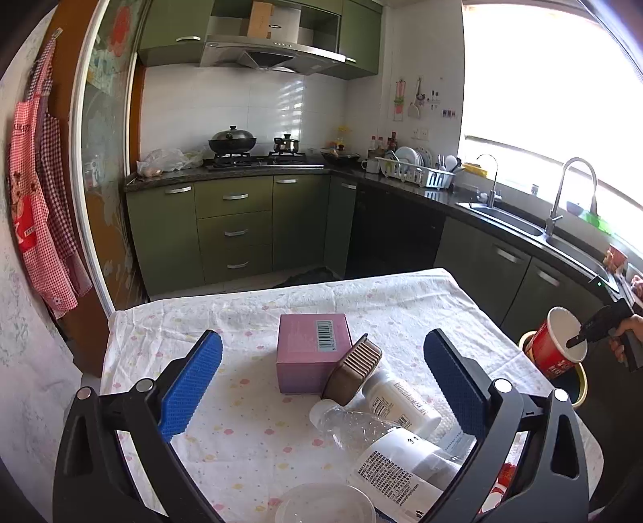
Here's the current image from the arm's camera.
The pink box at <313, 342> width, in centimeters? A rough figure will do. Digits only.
7
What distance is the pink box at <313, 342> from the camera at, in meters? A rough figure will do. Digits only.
0.24
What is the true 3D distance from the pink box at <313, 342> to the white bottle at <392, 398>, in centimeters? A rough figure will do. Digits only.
10
